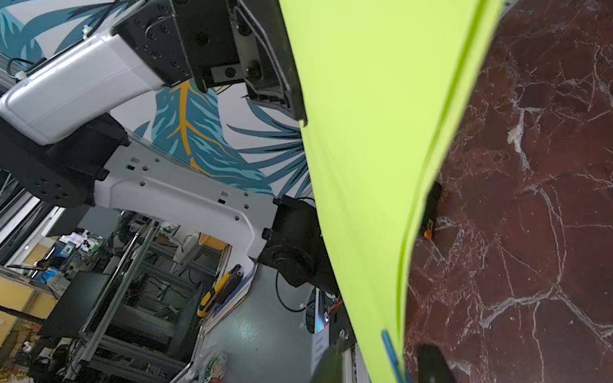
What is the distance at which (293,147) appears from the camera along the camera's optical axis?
831 millimetres

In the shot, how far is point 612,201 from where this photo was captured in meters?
0.285

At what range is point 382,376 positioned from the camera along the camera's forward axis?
119mm

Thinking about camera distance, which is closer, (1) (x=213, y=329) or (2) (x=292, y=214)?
(2) (x=292, y=214)

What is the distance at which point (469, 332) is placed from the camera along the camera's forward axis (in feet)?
1.185

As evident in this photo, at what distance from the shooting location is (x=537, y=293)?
1.032 ft

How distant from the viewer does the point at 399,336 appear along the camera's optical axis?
3.42 inches

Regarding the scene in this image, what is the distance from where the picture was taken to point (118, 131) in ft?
1.595

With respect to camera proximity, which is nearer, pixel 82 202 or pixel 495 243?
pixel 495 243

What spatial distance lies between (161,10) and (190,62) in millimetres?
94

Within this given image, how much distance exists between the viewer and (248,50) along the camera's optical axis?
193 millimetres

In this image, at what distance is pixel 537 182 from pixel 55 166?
49.4cm

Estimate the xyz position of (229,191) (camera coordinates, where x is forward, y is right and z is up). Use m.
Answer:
(0.500, -0.091, 0.003)

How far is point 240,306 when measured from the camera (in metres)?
0.876

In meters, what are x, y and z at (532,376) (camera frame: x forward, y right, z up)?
(0.293, 0.183, -0.139)

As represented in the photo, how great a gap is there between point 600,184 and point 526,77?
0.634ft

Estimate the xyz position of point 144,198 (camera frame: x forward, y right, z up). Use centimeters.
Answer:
(47.5, -17.7, -0.4)

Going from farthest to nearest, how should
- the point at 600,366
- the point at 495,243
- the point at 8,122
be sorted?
the point at 8,122 > the point at 495,243 > the point at 600,366

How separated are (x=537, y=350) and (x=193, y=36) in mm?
330

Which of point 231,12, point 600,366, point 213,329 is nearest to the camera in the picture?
point 231,12

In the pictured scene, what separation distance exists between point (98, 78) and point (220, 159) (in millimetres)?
508

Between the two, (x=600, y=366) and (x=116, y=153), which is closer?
(x=600, y=366)

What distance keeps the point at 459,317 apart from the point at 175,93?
2.072 ft
